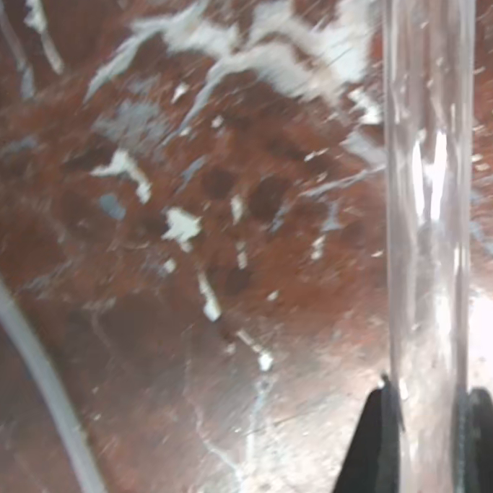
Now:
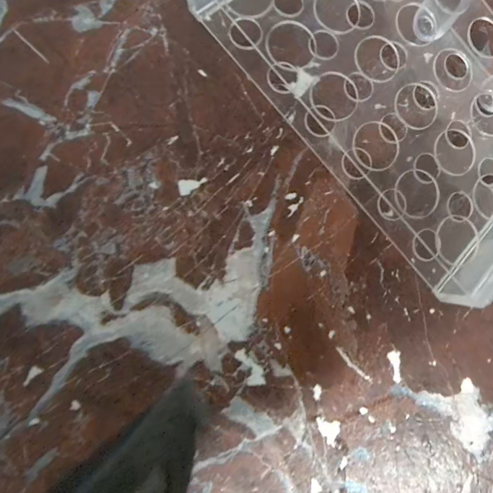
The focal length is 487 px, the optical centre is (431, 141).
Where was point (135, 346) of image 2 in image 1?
[261, 78]
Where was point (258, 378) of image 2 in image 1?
[372, 117]
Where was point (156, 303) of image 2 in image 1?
[276, 40]
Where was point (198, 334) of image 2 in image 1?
[316, 72]
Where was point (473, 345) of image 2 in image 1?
out of view
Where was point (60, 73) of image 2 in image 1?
out of view
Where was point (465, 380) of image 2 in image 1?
out of view
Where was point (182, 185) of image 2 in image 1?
out of view
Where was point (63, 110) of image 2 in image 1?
out of view
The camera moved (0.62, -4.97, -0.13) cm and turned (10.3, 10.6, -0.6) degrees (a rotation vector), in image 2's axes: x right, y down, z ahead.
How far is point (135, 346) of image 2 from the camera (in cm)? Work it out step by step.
Same point in image 1: (261, 78)
Lens distortion: small, but non-square pixels can throw off triangulation
Depth by eye ≈ 14.4 cm
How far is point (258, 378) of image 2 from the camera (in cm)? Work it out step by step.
Same point in image 1: (372, 117)
Lens distortion: small, but non-square pixels can throw off triangulation
Depth by eye ≈ 15.5 cm
